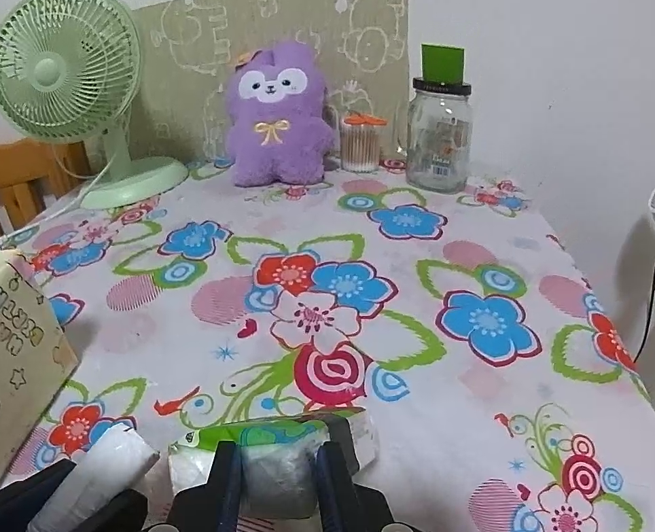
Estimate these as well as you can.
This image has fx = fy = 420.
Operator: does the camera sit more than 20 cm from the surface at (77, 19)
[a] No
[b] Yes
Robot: [b]
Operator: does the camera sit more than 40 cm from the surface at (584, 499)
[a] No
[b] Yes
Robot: [a]
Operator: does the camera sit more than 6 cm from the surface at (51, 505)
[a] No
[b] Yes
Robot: [b]
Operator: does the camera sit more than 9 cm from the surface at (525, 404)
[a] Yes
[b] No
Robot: [a]
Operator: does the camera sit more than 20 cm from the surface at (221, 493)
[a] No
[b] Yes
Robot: [a]
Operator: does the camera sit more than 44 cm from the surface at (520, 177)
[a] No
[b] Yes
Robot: [b]
